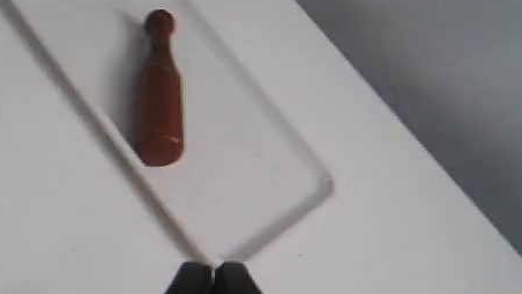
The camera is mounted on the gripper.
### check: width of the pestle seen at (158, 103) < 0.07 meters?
yes

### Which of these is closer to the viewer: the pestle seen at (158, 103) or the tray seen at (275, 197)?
The pestle is closest.

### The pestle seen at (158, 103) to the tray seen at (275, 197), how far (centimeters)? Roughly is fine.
12 centimeters

